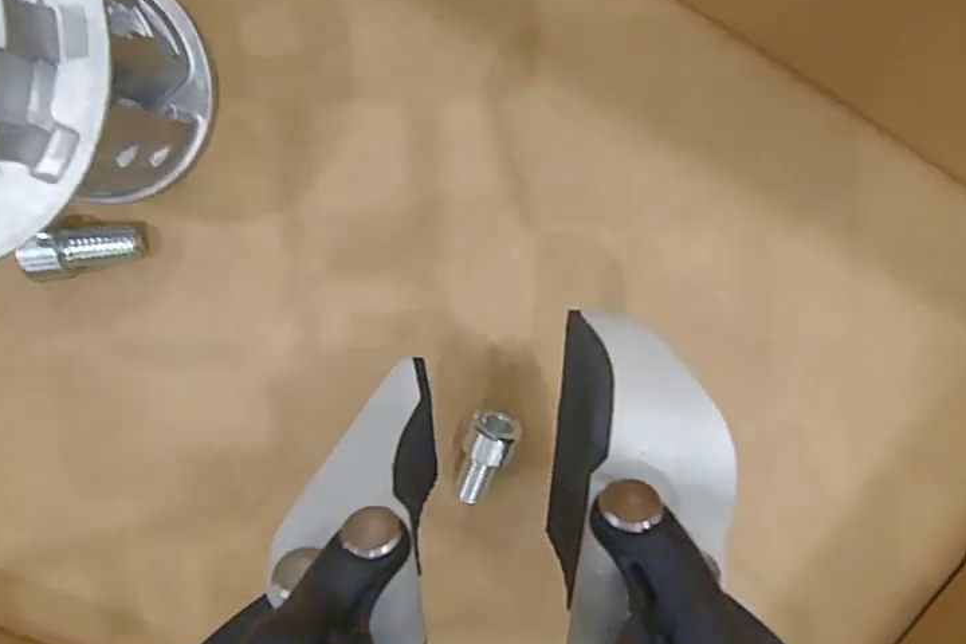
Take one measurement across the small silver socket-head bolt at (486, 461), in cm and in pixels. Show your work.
True size: about 2.2 cm
Endpoints: (475, 502), (500, 411)
Size in the image = sqrt((500 - 475)^2 + (502 - 411)^2) = 94 px
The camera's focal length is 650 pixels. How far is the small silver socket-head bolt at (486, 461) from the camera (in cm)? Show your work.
Depth = focal length * true size / size in the image = 650 * 2.2 / 94 = 15.2 cm
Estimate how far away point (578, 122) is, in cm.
13.5
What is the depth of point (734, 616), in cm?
7.6
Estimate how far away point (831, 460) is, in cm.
15.8
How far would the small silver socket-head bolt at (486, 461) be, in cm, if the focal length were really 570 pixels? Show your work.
Depth = focal length * true size / size in the image = 570 * 2.2 / 94 = 13.3 cm
